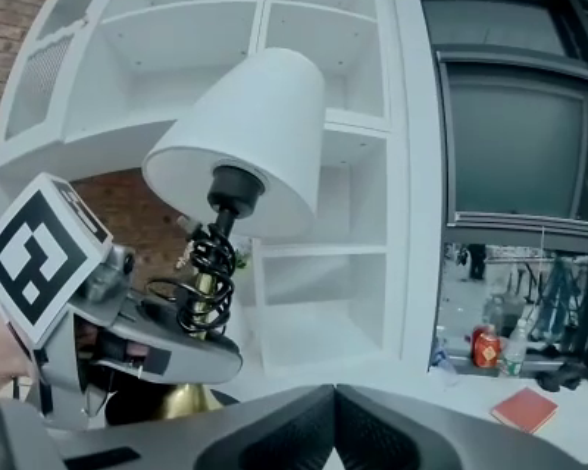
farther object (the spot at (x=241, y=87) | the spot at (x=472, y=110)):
the spot at (x=472, y=110)
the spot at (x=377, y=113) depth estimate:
47 centimetres
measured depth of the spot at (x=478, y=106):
74 centimetres
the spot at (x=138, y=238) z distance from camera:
93 centimetres
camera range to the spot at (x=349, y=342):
49 centimetres
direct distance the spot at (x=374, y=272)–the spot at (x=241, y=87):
45 centimetres
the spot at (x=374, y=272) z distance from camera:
49 centimetres
